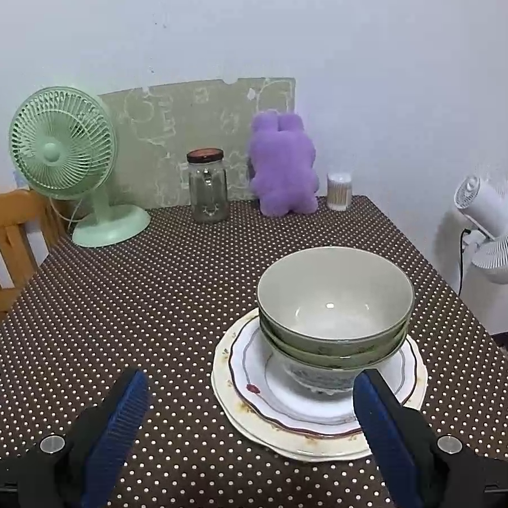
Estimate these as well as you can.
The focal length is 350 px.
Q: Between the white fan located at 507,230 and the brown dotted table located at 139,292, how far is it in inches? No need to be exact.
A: 32
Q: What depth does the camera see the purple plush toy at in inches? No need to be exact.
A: 26
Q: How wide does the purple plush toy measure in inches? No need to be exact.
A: 6
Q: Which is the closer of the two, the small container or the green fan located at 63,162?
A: green fan
